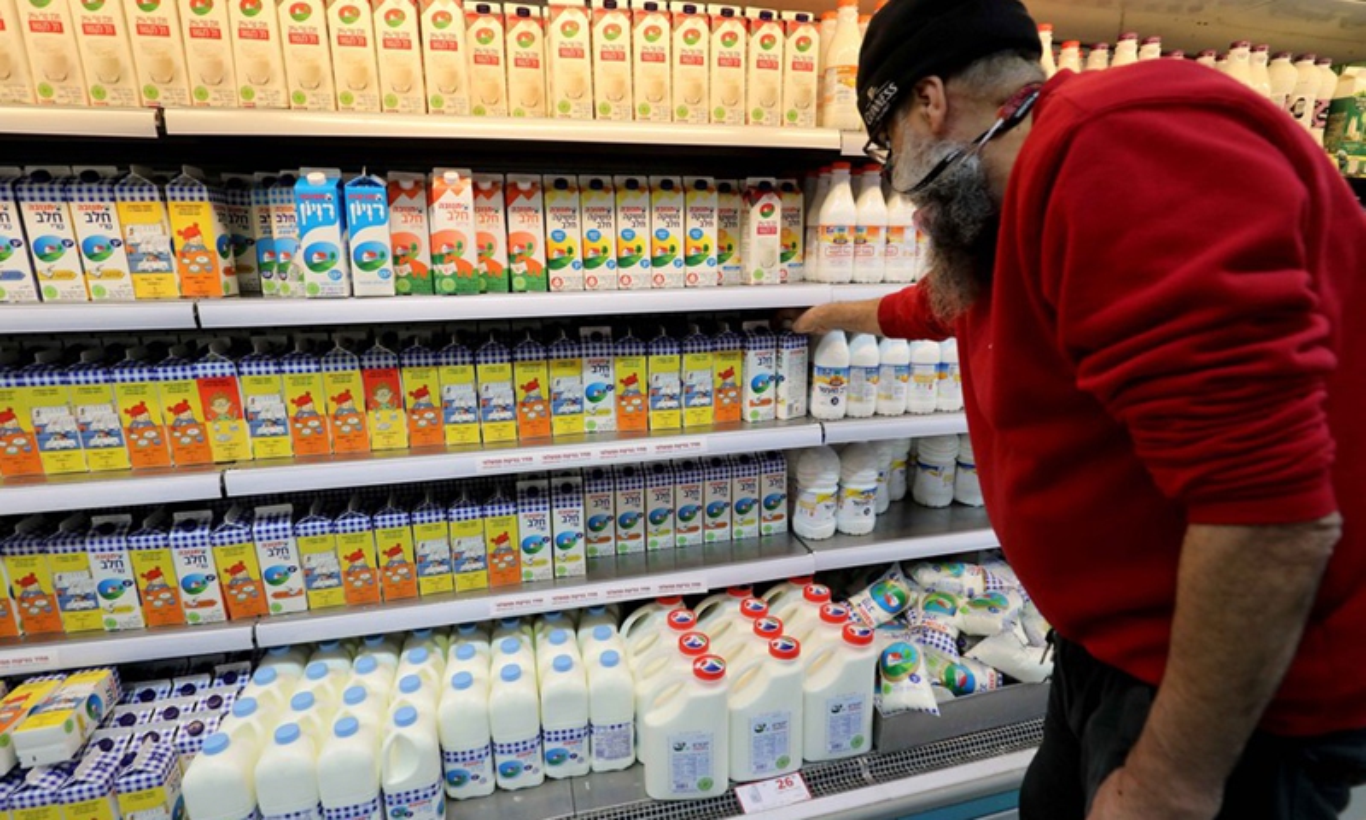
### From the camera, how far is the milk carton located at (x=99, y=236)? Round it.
about 1.4 metres

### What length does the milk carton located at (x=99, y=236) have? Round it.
about 0.2 metres

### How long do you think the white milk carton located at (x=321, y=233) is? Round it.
about 0.2 metres

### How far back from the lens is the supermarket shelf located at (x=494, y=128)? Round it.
about 1.4 metres

